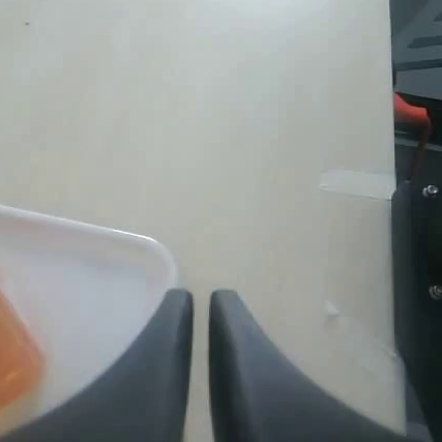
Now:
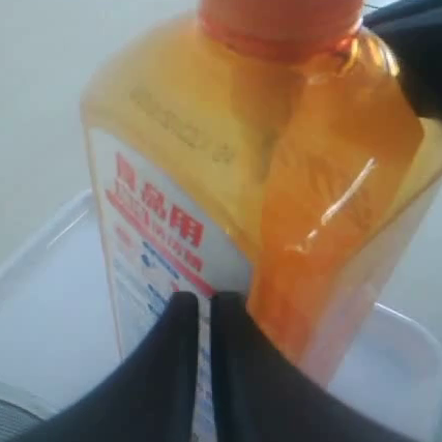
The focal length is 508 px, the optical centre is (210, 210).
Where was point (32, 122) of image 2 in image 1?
out of view
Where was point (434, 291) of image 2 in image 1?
[173, 206]
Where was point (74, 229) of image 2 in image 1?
out of view
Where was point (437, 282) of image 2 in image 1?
[175, 196]
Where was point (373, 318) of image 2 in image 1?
[121, 248]
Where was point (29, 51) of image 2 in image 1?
out of view
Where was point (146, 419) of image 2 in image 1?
on the gripper
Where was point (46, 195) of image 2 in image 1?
out of view
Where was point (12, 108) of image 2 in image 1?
out of view
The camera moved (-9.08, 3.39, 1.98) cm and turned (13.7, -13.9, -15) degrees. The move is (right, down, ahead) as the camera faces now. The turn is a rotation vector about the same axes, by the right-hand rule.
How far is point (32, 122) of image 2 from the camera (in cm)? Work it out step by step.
Match in image 1: out of view, so can't triangulate
Depth by eye ≈ 43.0 cm
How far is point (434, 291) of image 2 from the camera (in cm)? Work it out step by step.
Match in image 1: (173, 206)
Lens distortion: small
Corrected for the turn = (173, 206) rotated by (-13.7, 13.9, 15) degrees = (283, 336)
Disparity in x = 283 − 434 = -151 px
Pixels from centre = 283 − 210 = 73 px
Depth = (focal length × move right − pixels from centre × move ahead) / disparity = (508 × (-9.08) − 73 × 1.98) / (-151) = (-4612.64 − 144.54) / (-151) = -4757.18 / (-151) = 31.5 cm
